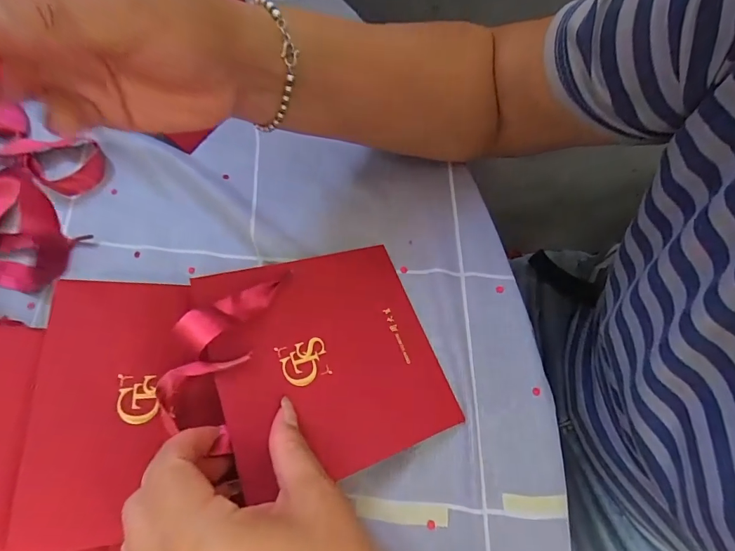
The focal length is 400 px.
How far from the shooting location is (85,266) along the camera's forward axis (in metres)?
0.318

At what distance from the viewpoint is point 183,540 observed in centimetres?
14.7

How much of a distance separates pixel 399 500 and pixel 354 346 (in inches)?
3.87

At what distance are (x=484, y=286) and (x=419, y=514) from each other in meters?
0.159

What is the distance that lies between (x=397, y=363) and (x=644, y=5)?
0.244 m

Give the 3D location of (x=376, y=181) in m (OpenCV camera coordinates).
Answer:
(0.008, -0.079, 0.337)

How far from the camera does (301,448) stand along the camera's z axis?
0.200 metres

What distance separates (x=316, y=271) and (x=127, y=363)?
0.404 feet

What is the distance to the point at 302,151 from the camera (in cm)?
33.0

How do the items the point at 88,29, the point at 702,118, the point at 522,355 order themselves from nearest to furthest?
the point at 88,29 < the point at 702,118 < the point at 522,355

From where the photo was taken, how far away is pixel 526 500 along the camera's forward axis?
243 mm

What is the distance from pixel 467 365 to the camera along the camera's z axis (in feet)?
0.884

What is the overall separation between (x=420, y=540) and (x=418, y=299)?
0.152m

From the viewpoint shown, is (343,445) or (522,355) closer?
(343,445)

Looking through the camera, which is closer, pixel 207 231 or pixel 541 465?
pixel 541 465

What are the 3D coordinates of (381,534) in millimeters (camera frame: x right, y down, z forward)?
(9, 157, 240)

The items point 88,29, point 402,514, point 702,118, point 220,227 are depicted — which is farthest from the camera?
point 220,227

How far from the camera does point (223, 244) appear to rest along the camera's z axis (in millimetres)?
319

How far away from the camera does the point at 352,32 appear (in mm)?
239

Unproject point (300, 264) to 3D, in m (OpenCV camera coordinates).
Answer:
(-0.046, -0.007, 0.275)

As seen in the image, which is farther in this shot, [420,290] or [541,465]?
[420,290]

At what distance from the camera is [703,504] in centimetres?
23.7

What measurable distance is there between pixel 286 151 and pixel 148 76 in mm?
147
